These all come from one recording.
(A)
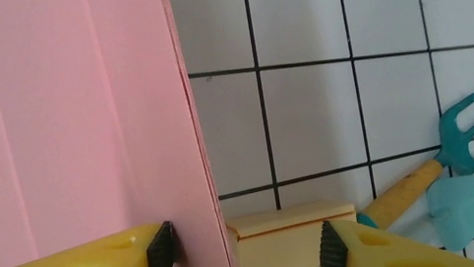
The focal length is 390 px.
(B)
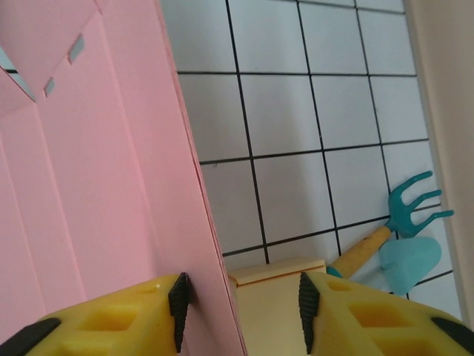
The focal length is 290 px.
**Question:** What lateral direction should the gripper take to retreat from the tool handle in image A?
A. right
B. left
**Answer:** B. left

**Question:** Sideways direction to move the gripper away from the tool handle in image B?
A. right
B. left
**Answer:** B. left

